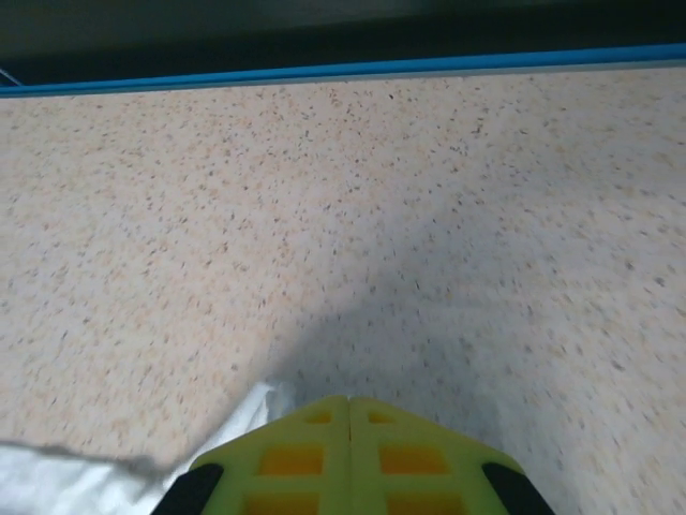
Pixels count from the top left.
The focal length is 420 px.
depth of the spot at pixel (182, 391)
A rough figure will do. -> Approximately 243 millimeters
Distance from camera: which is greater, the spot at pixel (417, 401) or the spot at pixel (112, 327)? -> The spot at pixel (112, 327)
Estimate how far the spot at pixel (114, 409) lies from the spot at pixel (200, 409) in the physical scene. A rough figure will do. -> Approximately 58 millimeters
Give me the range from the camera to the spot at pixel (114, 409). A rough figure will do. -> Approximately 251 millimeters
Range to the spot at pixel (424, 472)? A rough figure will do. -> Approximately 73 millimeters
